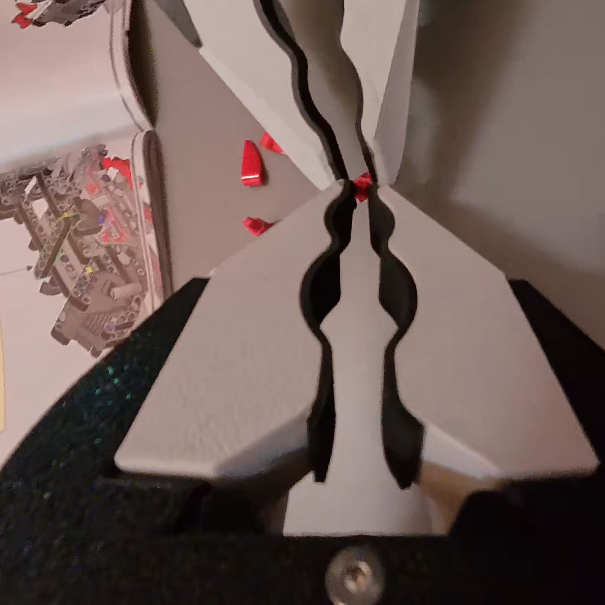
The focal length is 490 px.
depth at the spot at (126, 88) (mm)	229
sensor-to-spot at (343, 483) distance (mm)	199
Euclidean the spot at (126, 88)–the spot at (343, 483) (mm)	196
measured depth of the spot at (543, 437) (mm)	67
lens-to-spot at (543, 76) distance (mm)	180
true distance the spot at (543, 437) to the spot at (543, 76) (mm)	171
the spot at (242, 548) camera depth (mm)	57
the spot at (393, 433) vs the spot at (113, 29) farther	spot at (113, 29)
